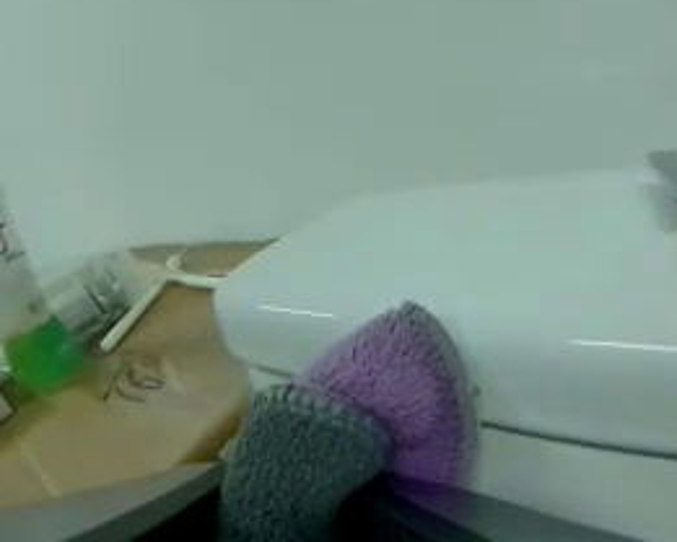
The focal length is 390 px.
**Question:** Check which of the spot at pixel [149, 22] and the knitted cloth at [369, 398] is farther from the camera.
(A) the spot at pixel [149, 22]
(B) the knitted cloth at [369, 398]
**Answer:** A

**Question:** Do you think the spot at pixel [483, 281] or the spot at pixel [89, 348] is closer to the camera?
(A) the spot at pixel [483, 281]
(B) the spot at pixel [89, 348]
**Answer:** A

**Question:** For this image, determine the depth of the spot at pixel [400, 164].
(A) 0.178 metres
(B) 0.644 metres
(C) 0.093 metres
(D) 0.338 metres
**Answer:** D

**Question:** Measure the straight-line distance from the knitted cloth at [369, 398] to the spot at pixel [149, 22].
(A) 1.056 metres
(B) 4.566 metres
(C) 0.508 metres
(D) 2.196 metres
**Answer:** C

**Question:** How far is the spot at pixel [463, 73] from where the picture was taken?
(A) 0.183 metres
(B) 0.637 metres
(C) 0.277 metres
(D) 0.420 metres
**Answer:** C

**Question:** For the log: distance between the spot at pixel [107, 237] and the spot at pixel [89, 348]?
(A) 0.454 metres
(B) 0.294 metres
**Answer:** A

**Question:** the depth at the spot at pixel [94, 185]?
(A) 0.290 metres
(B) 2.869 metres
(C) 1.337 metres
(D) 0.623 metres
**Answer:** D

